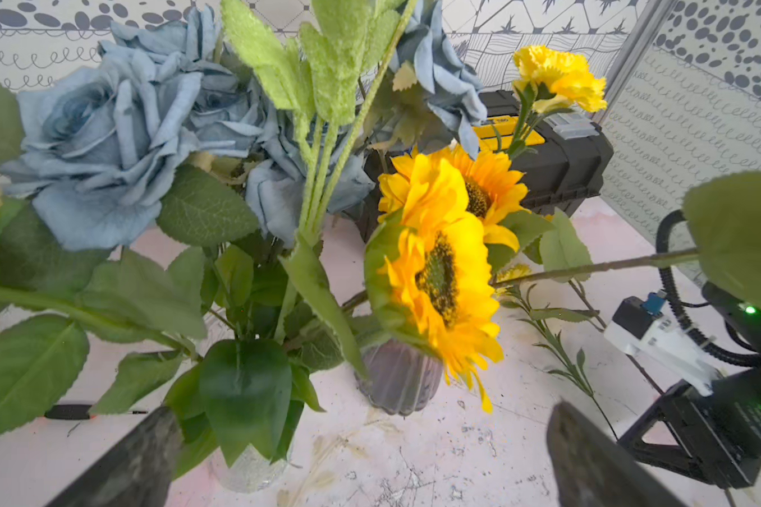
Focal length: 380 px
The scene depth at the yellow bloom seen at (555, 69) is 10.4 inches.
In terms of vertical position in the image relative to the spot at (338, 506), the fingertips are further up.
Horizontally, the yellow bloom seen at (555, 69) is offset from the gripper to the right.
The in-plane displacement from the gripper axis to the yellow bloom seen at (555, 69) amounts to 5.3 inches to the right and 2.1 inches up.
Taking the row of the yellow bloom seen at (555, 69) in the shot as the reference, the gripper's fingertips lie below it.
